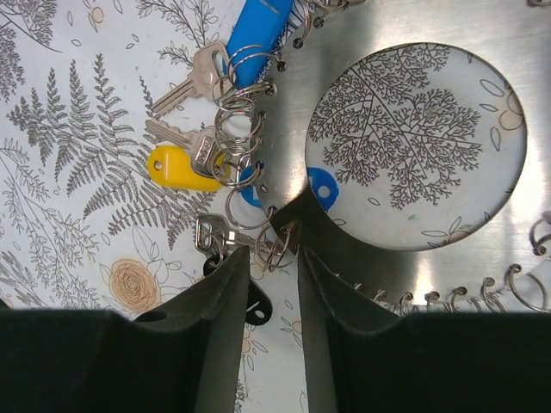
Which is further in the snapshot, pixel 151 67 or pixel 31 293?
pixel 31 293

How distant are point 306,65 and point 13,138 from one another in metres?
0.201

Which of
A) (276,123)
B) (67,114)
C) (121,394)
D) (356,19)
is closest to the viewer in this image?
(121,394)

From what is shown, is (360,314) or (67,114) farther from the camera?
(67,114)

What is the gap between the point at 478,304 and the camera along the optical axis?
5.98 inches

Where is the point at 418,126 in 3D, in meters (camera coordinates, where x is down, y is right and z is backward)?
(-0.035, 0.060, -0.140)

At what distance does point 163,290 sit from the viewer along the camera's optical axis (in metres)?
0.213

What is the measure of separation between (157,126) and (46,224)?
0.121 m

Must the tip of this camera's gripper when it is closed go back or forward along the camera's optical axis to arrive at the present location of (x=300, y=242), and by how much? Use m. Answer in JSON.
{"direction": "forward", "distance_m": 0.019}

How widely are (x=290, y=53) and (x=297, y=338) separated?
147 mm

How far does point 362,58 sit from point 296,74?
0.029 metres

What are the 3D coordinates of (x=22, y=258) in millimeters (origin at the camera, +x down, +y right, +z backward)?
(36, -191, -252)

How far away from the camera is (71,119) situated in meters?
0.200

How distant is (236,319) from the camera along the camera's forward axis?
0.328 feet

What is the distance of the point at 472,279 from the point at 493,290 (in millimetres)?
10

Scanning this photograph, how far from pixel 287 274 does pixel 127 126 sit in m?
0.121

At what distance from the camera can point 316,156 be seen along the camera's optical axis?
15.8 centimetres

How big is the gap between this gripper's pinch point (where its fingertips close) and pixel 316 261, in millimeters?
32

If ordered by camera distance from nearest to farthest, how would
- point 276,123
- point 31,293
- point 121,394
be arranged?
point 121,394 < point 276,123 < point 31,293

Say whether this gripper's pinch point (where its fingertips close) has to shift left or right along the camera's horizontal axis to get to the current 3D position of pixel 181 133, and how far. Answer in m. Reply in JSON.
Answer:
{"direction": "left", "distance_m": 0.048}

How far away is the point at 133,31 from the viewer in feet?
0.563

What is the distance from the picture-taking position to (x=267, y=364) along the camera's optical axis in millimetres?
201

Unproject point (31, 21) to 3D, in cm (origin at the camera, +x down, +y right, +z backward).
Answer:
(-10.7, -13.9, -19.1)

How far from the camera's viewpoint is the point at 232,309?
0.295 ft

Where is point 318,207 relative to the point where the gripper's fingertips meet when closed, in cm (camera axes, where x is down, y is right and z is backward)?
(-2.0, 2.1, -1.1)

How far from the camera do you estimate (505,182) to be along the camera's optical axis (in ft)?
0.444

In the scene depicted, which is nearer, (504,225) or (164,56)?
(504,225)
